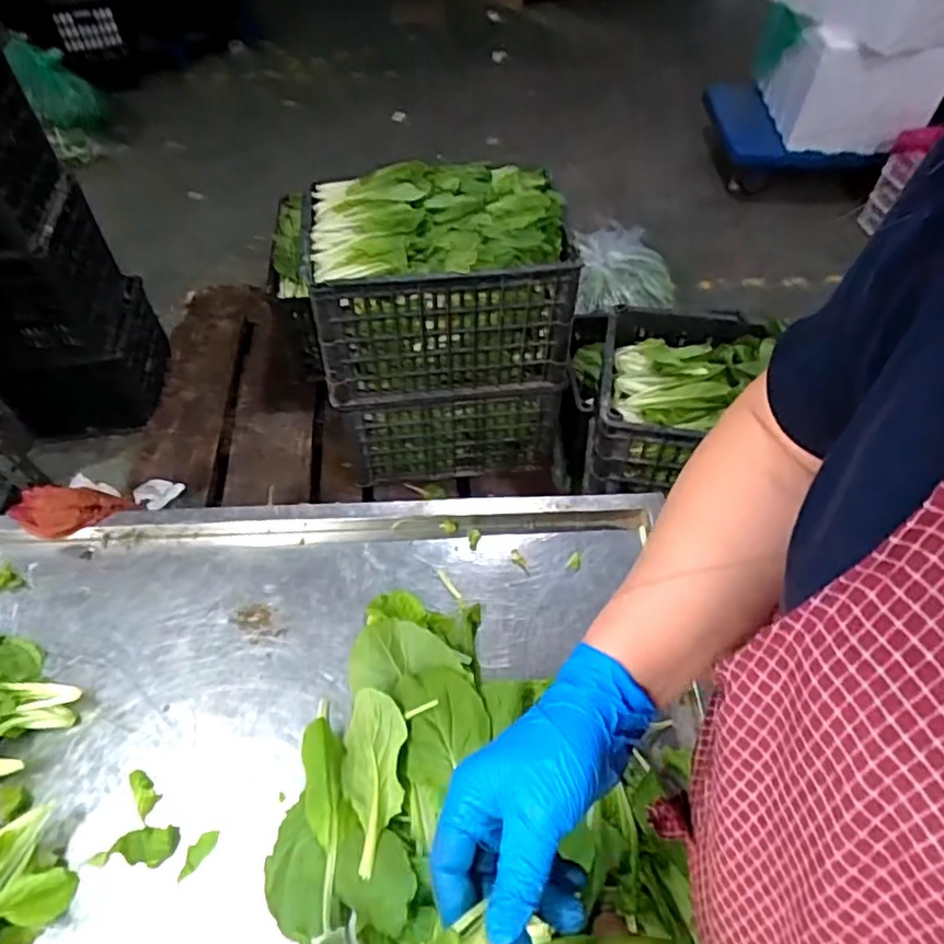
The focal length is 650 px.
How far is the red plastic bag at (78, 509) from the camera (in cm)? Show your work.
Endpoints: (11, 507), (135, 506)
Physical size ≈ 11.9 cm
Size in the image = √((135 - 11)² + (507 - 506)²) = 124 px
Distance = focal length · physical size / size in the image = 650 · 11.9 / 124 = 62.4 cm
